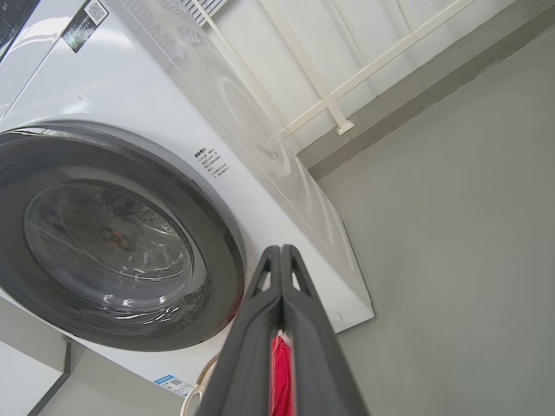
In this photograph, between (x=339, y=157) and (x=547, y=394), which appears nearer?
(x=547, y=394)

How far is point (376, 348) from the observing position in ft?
1.881

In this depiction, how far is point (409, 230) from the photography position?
0.772m

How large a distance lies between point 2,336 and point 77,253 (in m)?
1.596

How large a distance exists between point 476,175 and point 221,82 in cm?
68.8

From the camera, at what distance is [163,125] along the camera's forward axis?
1.319 feet

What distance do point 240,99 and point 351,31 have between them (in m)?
0.878

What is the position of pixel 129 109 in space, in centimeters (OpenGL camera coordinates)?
(-20.3, 13.4, -39.2)

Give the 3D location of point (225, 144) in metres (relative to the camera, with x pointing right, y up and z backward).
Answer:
(-0.076, 0.092, -0.419)

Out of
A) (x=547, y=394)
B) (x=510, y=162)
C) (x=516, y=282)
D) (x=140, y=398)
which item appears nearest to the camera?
(x=547, y=394)

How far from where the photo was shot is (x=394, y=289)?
0.655 m

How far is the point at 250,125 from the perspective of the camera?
0.587m

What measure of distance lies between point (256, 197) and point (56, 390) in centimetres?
210.8

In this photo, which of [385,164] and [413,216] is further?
[385,164]

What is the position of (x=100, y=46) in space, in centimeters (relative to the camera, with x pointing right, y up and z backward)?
(-22.0, 20.1, -35.5)

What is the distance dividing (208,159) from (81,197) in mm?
263

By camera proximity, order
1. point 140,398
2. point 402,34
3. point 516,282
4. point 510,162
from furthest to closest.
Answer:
point 402,34 → point 140,398 → point 510,162 → point 516,282

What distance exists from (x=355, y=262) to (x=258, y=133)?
42.2 centimetres

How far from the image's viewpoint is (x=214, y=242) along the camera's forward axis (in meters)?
0.454

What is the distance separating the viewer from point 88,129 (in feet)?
1.290

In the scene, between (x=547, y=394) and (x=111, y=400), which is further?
(x=111, y=400)

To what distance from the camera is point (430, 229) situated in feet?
2.388

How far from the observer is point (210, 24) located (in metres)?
1.233
